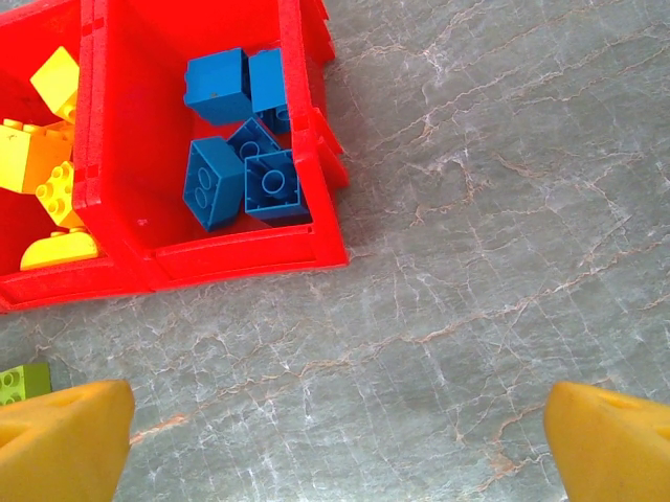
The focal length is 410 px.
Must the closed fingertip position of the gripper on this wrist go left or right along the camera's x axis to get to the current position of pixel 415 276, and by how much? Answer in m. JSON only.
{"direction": "right", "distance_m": 0.043}

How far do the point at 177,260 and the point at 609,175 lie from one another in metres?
0.236

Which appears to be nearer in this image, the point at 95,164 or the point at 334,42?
the point at 95,164

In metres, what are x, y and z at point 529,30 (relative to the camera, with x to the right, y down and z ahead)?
(0.112, -0.128, 0.240)

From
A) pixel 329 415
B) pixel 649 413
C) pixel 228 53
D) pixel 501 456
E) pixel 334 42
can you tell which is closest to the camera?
pixel 649 413

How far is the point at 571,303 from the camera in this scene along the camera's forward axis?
208 mm

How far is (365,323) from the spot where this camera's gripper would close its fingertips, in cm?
14.3

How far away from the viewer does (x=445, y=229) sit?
23.2 cm

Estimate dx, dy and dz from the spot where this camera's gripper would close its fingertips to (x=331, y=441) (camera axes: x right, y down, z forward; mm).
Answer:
(-5, 74, 135)

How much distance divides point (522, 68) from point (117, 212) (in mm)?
239

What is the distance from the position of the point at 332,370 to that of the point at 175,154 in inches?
6.67

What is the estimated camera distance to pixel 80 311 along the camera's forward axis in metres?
0.293

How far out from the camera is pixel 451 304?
0.735ft

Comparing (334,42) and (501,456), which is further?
(334,42)

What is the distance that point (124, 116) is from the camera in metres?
0.224

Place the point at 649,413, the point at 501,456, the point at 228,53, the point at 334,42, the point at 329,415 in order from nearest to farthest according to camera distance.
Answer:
the point at 649,413
the point at 501,456
the point at 329,415
the point at 228,53
the point at 334,42

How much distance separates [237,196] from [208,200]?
0.017m

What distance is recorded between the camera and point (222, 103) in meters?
0.256

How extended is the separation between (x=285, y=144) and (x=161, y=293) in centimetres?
13.0

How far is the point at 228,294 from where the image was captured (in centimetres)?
26.2

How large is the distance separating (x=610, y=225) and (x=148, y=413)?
0.295m

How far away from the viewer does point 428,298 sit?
0.228 meters

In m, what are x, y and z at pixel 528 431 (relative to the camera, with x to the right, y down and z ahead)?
(0.094, 0.092, 0.203)

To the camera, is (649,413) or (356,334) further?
(356,334)

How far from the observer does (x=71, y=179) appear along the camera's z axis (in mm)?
261

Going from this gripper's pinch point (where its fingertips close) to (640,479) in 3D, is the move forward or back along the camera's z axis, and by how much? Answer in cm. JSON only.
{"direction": "back", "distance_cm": 2.7}

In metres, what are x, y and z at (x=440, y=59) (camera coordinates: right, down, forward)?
(0.062, -0.117, 0.252)
